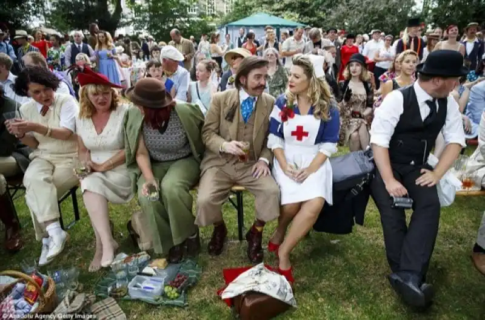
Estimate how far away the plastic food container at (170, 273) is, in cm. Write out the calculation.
Endpoints: (157, 275), (181, 263)
True size: about 20.6 cm
Size in pixels = sqrt((181 - 157)^2 + (275 - 263)^2) = 27 px
Focal length: about 370 px
Depth = focal length * true size / size in pixels = 370 * 20.6 / 27 = 282.3 cm
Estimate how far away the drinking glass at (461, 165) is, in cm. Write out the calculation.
Endpoints: (463, 154), (457, 176)
True size: about 19.3 cm
Size in pixels = sqrt((463 - 457)^2 + (176 - 154)^2) = 23 px
Depth = focal length * true size / size in pixels = 370 * 19.3 / 23 = 310.5 cm
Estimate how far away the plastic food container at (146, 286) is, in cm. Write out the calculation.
Endpoints: (127, 287), (164, 287)
True size: about 26.1 cm
Size in pixels = 164 - 127 = 37 px
Depth = focal length * true size / size in pixels = 370 * 26.1 / 37 = 261.0 cm
